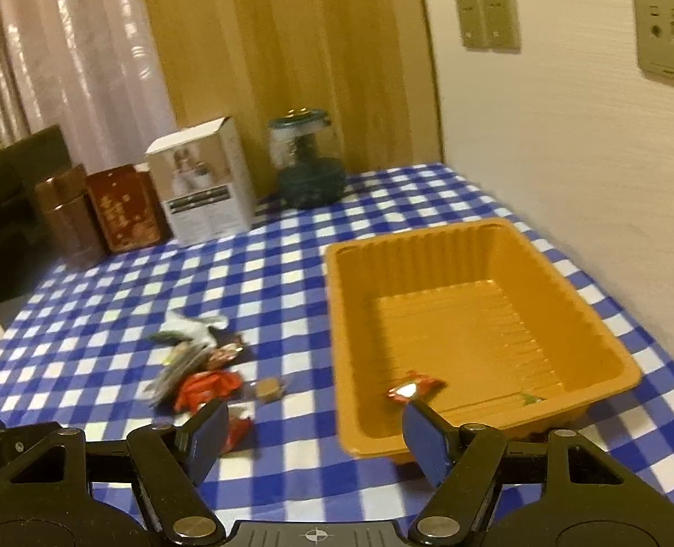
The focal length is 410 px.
Q1. From where the camera stands, is pixel (442, 397) or pixel (271, 235) closer? Tell me briefly.
A1. Comparing how far pixel (442, 397) and pixel (271, 235) are from the camera, the nearer is pixel (442, 397).

Q2. How far away does pixel (510, 204) sit from the point where this was shot in millimetres? A rough figure will do. Tell me briefly.
A2. Pixel (510, 204) sits 606 mm from the camera.

Q3. How big is the depth gap between pixel (154, 31) and pixel (466, 467) in millimetres? A rough figure will do. Tell me briefly.
A3. Pixel (154, 31) sits deeper in the scene than pixel (466, 467), by 546 mm.

Q4. How much distance lies between pixel (154, 31) and pixel (466, 467), point to point in millimetres? A rough figure will do. Tell me briefly.
A4. Going straight from pixel (154, 31) to pixel (466, 467) covers 815 mm.

Q5. Report the point-to-point distance between pixel (410, 178) and pixel (611, 478). I need it in millimetres. A rough figure will do. Tell me briefly.
A5. The distance separating pixel (410, 178) and pixel (611, 478) is roughly 757 mm.

Q6. Find the distance between pixel (611, 478) and the camera. I need it in millimetres. A rough figure will do. Tell me briefly.
A6. Relative to the camera, pixel (611, 478) sits at a depth of 63 mm.

Q7. I need to know: is pixel (410, 178) over 1500 mm from the camera?
A7. no

